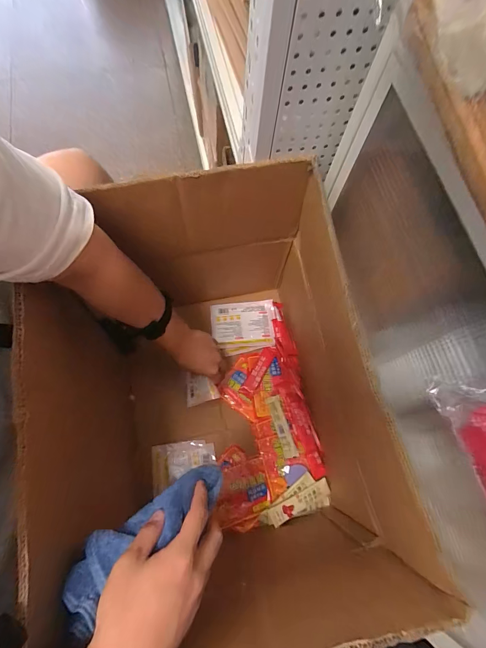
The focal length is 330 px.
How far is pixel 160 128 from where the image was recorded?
1.234 meters

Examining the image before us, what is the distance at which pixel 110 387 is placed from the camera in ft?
2.359

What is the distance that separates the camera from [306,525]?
0.625 metres

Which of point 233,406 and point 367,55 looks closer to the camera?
point 367,55

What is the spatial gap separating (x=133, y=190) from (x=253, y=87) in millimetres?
190

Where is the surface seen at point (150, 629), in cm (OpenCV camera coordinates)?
(-7.0, 23.3, 25.0)

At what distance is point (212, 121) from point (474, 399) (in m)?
1.004

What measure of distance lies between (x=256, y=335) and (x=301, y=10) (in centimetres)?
58.2

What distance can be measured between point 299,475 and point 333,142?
606 millimetres

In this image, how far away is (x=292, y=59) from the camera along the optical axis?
316mm

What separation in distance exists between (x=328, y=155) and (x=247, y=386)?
488mm

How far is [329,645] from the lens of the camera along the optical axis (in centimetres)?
28.0

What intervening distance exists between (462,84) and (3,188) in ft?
1.096

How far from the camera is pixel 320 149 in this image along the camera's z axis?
429mm

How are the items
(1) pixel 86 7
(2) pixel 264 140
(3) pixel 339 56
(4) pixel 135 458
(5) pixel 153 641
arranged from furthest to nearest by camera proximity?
(1) pixel 86 7 > (4) pixel 135 458 > (2) pixel 264 140 > (3) pixel 339 56 > (5) pixel 153 641

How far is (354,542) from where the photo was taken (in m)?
0.502

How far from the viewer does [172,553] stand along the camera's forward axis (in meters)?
0.293

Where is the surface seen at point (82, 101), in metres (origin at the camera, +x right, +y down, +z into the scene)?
(-0.622, -0.864, 1.276)

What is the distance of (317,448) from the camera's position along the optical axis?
69.4cm

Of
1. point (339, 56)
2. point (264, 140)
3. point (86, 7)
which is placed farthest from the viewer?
point (86, 7)

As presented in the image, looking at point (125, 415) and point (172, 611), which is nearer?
point (172, 611)

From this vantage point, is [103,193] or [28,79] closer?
[103,193]

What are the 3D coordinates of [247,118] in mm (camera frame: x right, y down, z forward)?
(6, -256, 409)
